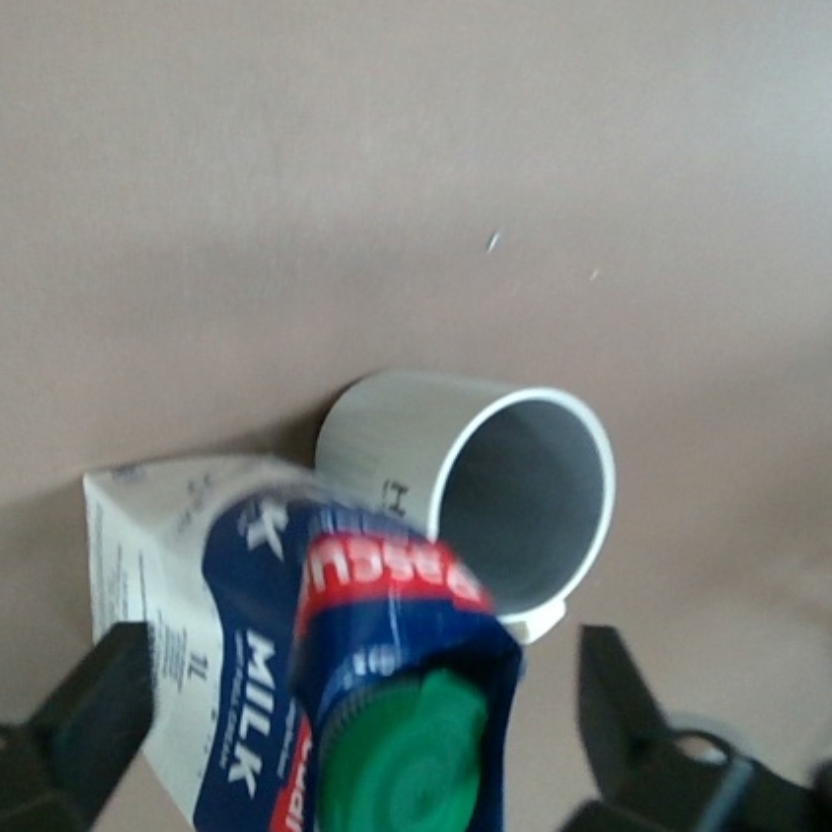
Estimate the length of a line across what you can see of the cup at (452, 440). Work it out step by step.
True size ≈ 11.4 cm
Edge pixels: (373, 376), (594, 557)
Apparent size = √((594 - 373)² + (557 - 376)²) = 286 px
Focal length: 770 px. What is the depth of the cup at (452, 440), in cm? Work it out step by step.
Depth = focal length × true size / apparent size = 770 × 11.4 / 286 = 30.7 cm
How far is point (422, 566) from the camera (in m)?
0.156
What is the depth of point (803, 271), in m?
0.491
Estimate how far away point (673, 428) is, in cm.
44.3
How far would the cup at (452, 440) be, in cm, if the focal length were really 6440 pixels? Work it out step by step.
Depth = focal length × true size / apparent size = 6440 × 11.4 / 286 = 256.7 cm
